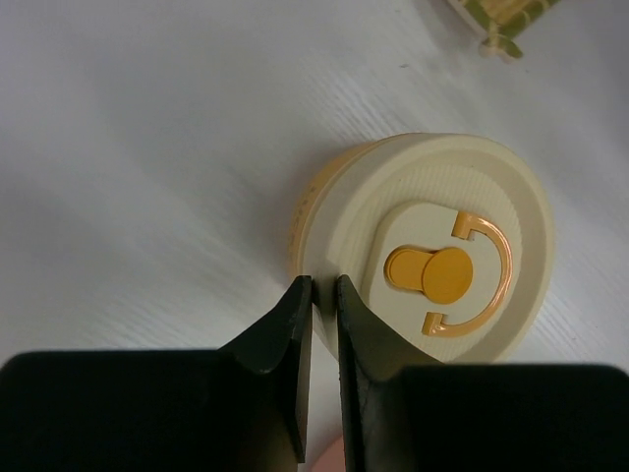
> I'm wondering how far the surface at [251, 71] is from the surface at [9, 314].
15.6 cm
> Identify the one closer to the camera: the surface at [130, 70] or the surface at [83, 414].
The surface at [83, 414]
> Measure the straight-line distance from the surface at [238, 78] to the surface at [130, 70].
4.7 cm
